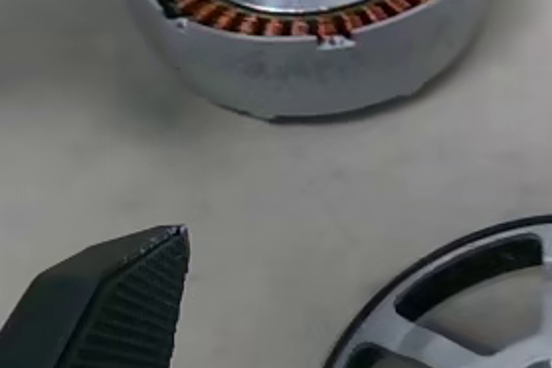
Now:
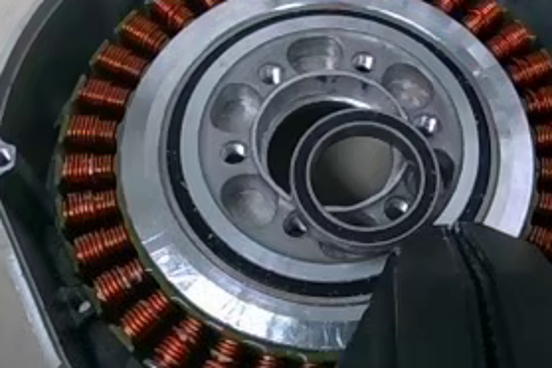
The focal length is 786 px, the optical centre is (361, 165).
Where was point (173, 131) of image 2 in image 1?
out of view
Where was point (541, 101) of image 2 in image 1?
out of view
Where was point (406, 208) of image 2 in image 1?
out of view
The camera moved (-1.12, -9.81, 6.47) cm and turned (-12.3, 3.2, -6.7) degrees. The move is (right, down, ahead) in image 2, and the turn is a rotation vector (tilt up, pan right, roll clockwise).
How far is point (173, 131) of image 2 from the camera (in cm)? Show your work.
Same point in image 1: out of view, so can't triangulate
Depth ≈ 11.2 cm
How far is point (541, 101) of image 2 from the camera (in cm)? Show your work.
Same point in image 1: out of view, so can't triangulate
Depth ≈ 12.2 cm
